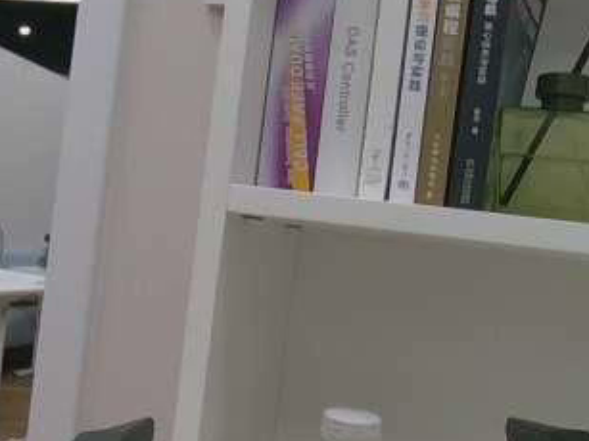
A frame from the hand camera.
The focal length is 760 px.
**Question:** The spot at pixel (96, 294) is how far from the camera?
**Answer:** It's roughly 768 millimeters from the lens.

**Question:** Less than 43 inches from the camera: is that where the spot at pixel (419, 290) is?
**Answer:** Yes

